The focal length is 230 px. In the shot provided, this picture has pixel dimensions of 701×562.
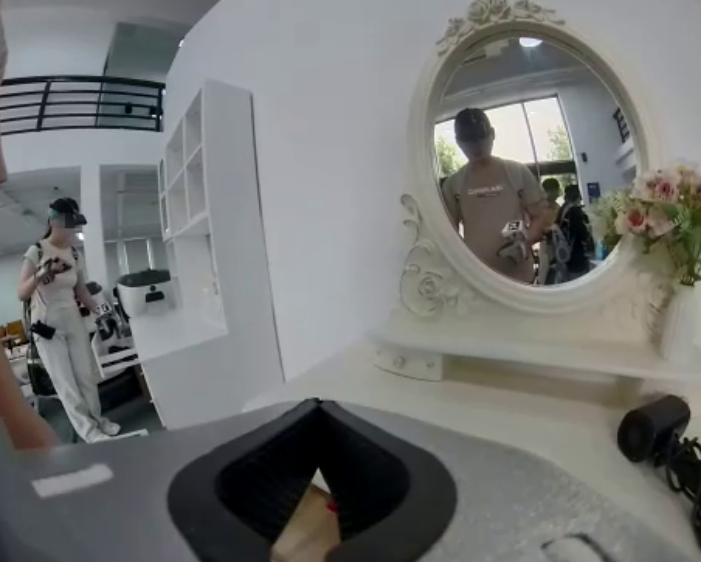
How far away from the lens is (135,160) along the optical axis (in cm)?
191.0

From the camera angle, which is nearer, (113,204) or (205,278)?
(205,278)

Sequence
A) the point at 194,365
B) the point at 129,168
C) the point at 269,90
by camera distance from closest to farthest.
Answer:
the point at 194,365 → the point at 269,90 → the point at 129,168

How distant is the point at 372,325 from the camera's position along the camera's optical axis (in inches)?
28.27

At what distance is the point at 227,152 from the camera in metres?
0.852

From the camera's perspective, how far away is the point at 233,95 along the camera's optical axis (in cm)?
84.6

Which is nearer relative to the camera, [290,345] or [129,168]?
[290,345]

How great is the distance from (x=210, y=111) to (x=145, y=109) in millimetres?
2870

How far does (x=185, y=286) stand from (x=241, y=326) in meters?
0.715

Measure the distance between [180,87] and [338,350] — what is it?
2815 mm

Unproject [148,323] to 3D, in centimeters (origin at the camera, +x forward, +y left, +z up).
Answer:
(111.8, 123.9, -25.9)

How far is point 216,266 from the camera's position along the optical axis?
83.5 cm

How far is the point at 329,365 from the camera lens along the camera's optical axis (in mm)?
590

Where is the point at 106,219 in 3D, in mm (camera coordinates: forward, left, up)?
(2431, 3710, 1009)

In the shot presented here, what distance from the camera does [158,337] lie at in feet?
2.791

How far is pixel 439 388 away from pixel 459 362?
0.086m

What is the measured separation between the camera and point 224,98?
0.811 m
